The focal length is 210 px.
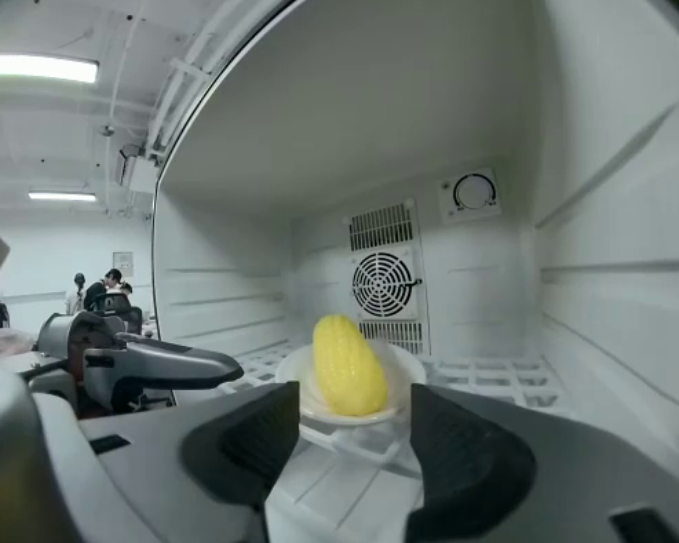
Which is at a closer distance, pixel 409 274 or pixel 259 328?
pixel 409 274

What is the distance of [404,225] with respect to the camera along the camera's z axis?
0.245m

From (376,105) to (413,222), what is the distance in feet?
0.448

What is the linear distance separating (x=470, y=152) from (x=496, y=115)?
0.057m

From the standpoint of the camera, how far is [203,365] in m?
0.109

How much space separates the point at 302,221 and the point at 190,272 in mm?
188

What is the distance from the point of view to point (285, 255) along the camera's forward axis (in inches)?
13.99

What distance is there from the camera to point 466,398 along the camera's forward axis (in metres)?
0.063

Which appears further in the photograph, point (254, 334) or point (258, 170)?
point (254, 334)

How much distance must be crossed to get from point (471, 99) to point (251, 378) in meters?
0.307

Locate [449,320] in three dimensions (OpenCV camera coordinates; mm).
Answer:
(124, 55, 212)

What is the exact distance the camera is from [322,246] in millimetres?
320

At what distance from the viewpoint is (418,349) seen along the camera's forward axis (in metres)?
0.233

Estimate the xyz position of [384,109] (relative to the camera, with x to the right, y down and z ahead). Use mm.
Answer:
(35, -131, 142)

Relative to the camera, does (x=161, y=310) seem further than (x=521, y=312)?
Yes

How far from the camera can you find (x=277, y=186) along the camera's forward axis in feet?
0.856

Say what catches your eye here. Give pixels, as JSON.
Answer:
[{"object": "corn", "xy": [347, 365]}, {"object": "white wire shelf", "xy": [503, 375]}, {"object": "fridge", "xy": [606, 201]}, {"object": "small white plate", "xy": [404, 372]}]

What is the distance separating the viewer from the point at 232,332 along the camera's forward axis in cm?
26.8
